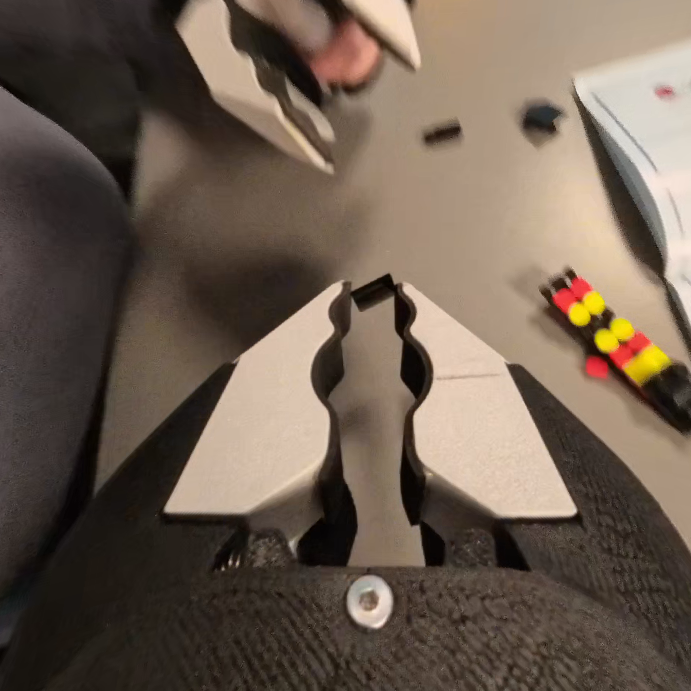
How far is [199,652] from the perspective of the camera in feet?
0.162

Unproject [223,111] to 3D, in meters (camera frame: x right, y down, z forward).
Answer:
(-0.094, -0.184, 0.311)

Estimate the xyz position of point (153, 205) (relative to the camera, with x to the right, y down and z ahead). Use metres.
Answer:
(-0.137, -0.102, 0.295)

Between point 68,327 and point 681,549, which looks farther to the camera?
point 68,327

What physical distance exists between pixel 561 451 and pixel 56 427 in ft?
0.804

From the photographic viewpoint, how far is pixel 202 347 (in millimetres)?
239

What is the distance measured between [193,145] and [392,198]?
0.175 m

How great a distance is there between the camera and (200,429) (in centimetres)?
8.2

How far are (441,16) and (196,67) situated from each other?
194mm

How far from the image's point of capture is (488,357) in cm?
9.6

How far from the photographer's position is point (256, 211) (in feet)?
0.853

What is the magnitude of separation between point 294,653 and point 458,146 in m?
0.243

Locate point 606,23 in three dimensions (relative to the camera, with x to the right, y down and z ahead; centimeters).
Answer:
(15.6, -19.2, 21.7)

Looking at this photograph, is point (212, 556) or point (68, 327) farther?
point (68, 327)

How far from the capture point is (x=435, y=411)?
0.271ft

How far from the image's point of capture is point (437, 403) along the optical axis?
0.084 metres

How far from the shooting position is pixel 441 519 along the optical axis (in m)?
0.073

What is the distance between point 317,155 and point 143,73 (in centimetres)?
33.8

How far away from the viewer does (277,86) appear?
0.488 feet

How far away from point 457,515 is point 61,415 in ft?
0.763
